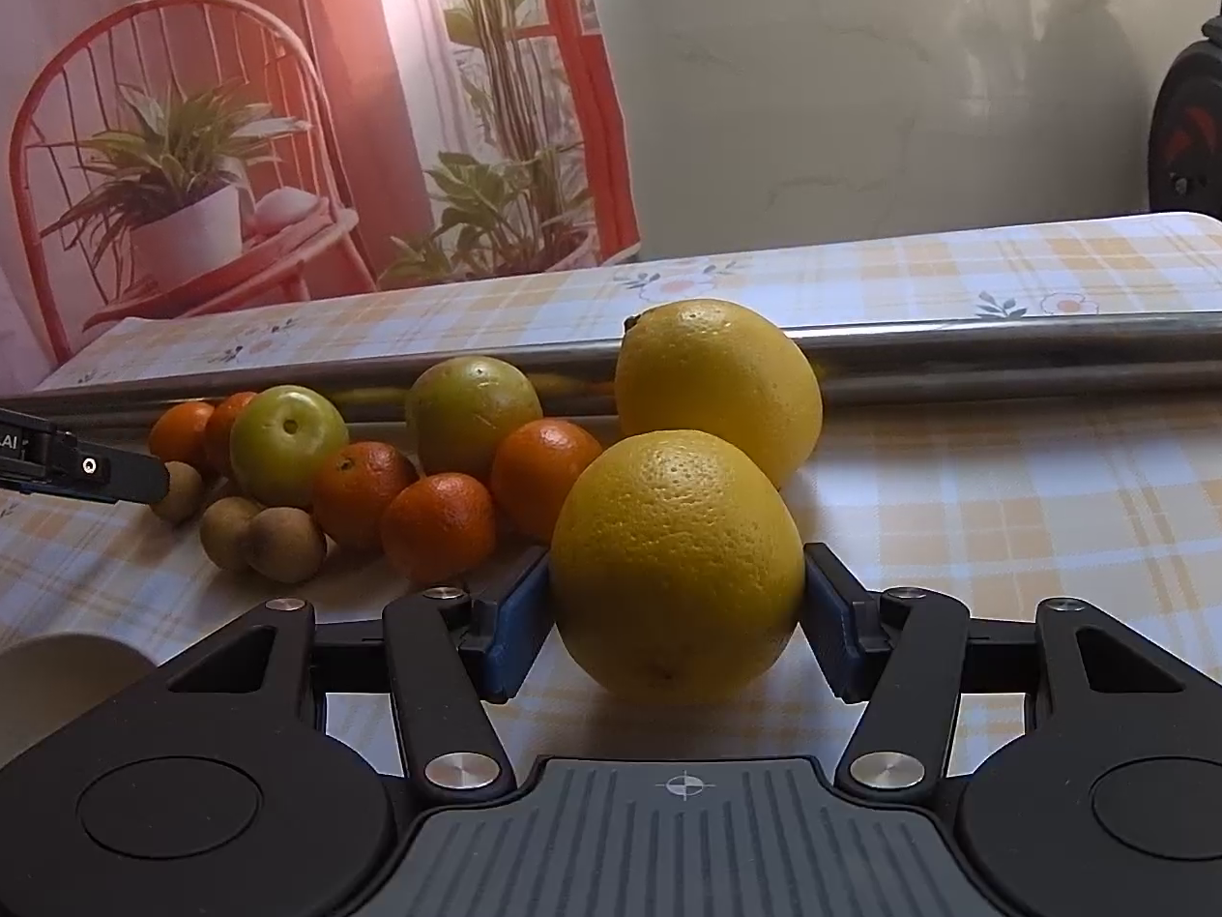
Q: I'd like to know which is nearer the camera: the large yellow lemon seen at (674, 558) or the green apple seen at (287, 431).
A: large yellow lemon
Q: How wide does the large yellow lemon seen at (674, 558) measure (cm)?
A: 4.4
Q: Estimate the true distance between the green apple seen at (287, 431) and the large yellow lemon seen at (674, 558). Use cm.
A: 18.4
